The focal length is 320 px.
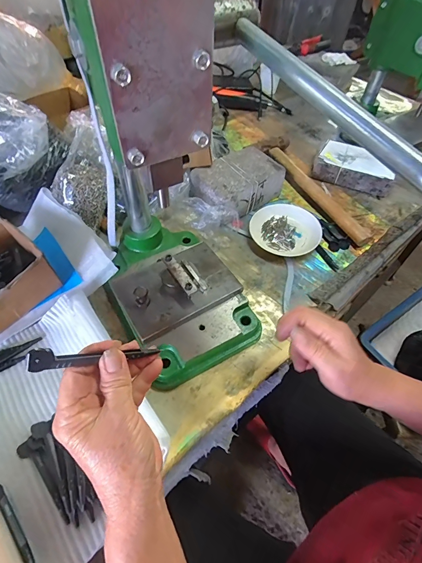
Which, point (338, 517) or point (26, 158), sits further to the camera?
point (26, 158)

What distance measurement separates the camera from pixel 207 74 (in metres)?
0.22

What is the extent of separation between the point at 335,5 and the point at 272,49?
1734 millimetres

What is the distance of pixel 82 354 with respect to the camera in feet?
0.78

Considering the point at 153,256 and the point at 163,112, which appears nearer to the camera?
the point at 163,112

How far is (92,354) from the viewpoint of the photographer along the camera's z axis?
0.24m

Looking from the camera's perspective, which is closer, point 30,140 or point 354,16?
point 30,140

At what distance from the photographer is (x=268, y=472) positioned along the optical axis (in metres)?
0.81

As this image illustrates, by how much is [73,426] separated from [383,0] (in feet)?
2.74

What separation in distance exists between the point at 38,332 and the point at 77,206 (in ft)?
0.66

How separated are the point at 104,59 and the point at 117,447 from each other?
0.24m

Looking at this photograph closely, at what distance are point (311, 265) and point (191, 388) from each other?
0.27m

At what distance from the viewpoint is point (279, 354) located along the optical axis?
418 mm

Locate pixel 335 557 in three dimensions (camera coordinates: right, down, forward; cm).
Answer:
(11.2, 24.9, 28.8)

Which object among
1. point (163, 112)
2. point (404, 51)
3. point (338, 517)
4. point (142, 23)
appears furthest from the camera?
point (404, 51)

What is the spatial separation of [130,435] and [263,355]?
23.8 centimetres

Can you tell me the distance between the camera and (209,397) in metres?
0.39

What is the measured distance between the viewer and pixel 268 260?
522 millimetres

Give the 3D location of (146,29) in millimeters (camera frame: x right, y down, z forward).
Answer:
(-38, -147, 186)

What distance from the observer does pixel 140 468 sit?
217 mm

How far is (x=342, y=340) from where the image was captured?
0.30 meters

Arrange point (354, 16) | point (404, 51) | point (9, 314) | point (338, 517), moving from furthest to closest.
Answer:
point (354, 16) > point (404, 51) > point (9, 314) > point (338, 517)

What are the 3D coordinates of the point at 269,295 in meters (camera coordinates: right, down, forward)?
(0.089, 0.021, 0.481)
